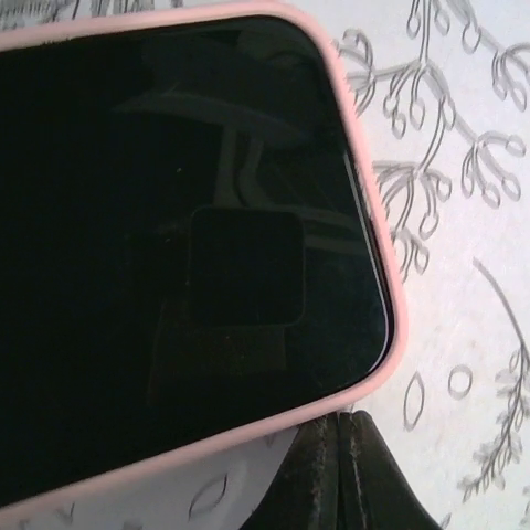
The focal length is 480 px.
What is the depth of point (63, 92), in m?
0.080
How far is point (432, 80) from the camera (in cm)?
10.3
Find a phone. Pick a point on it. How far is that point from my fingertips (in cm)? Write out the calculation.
Where the fingertips would meet: pixel (338, 436), depth ≈ 9.5 cm
Phone: pixel (102, 254), depth ≈ 7.9 cm
Forward = object depth − fingertip depth = 7.9 − 9.5 = -1.6 cm
Right of the fingertips ≈ -3.9 cm
Down from the fingertips ≈ -3.6 cm
Total distance = √(forward² + right² + down²) = √((-1.6)² + (-3.9)² + (-3.6)²) = 5.5 cm
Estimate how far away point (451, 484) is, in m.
0.103
